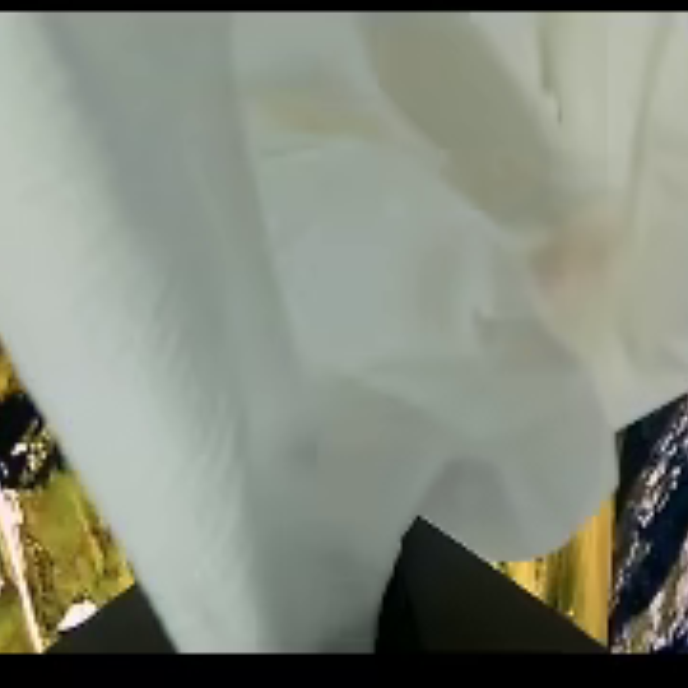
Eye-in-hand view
Is the gap between the camera and pixel (464, 571) smaller than 20 cm? Return a boolean. Answer: true
hey which is further back, pixel (494, 621) or pixel (407, 602) Answer: pixel (407, 602)
Identify whichever of pixel (407, 613) and pixel (674, 433) lies farther from the camera. Answer: pixel (674, 433)
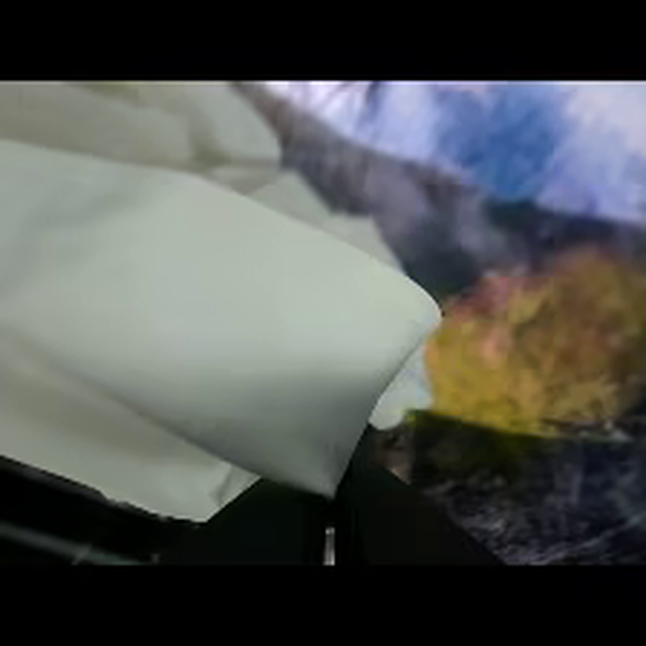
Is the gap between the camera and pixel (229, 543) smaller than 6.8 cm? Return a boolean. Answer: false
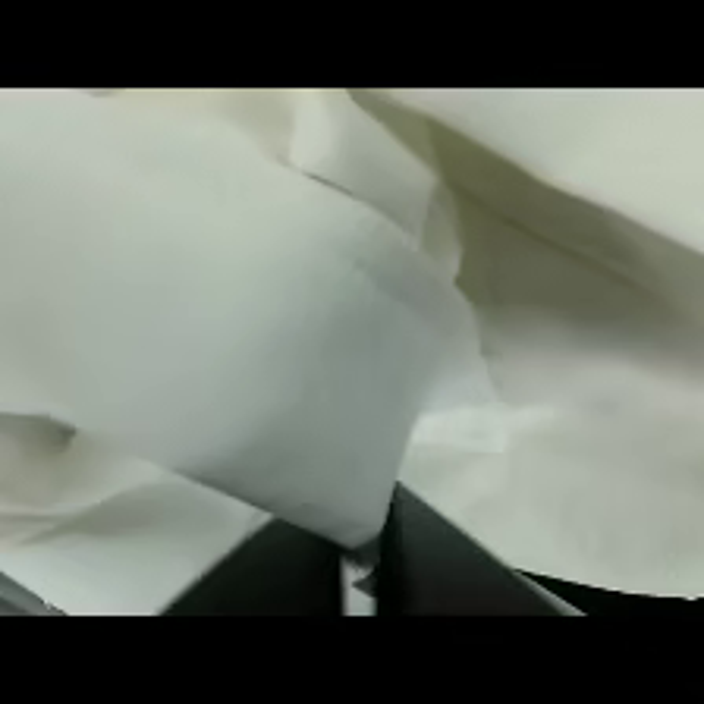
Is the gap between the camera and pixel (451, 539) smaller than 23 cm? Return a boolean. Answer: true
